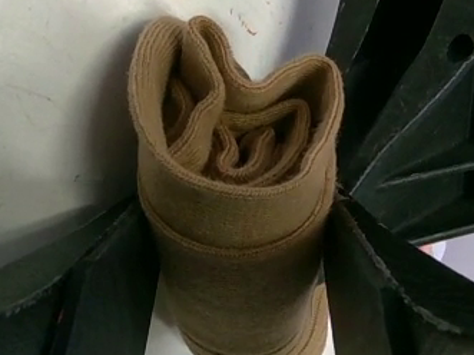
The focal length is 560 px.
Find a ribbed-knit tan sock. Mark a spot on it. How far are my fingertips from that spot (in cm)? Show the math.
Where the fingertips would meet: at (239, 195), depth: about 14.9 cm
Ribbed-knit tan sock: at (237, 149), depth: about 13.5 cm
Forward = object depth - fingertip depth = 13.5 - 14.9 = -1.4 cm
Right of the fingertips: about 0.0 cm
Down from the fingertips: about -1.3 cm
Total distance = sqrt(forward^2 + right^2 + down^2) = sqrt((-1.4)^2 + 0.0^2 + (-1.3)^2) = 1.9 cm
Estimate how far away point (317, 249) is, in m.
0.133
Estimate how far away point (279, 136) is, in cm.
13.8
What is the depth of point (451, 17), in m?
0.158
